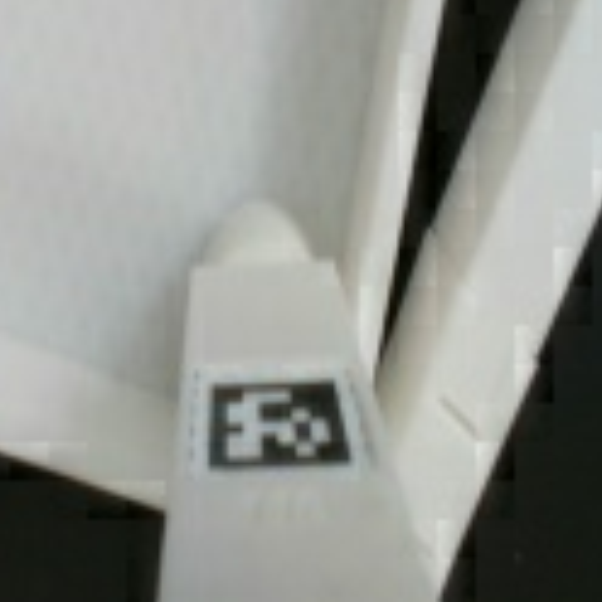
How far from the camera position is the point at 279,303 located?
0.488ft

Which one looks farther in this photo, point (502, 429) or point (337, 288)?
point (502, 429)

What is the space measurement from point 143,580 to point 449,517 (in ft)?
0.279

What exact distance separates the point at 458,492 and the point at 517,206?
1.54 inches

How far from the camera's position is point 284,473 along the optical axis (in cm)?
10.5

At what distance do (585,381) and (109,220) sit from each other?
128 millimetres

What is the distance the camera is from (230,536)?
94 millimetres

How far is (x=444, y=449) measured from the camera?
0.178 metres

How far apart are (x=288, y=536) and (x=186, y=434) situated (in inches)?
0.93

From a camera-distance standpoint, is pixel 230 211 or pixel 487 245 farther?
pixel 230 211

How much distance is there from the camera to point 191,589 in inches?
3.39

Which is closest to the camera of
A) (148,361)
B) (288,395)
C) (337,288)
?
(288,395)

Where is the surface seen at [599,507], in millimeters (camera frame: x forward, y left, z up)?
(218, -82, -32)

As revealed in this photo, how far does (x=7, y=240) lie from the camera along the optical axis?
189mm

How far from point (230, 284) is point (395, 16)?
0.053m

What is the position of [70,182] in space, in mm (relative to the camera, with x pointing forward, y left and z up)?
(189, 58, 17)

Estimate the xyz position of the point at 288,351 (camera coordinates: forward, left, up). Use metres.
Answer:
(0.133, 0.002, -0.005)

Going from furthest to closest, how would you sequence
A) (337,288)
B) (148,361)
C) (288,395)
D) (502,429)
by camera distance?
(148,361) > (502,429) > (337,288) > (288,395)

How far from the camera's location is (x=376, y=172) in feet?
0.565

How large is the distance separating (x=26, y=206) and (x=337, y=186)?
7.8 centimetres

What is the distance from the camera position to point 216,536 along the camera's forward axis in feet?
0.307

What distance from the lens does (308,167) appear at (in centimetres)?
19.4
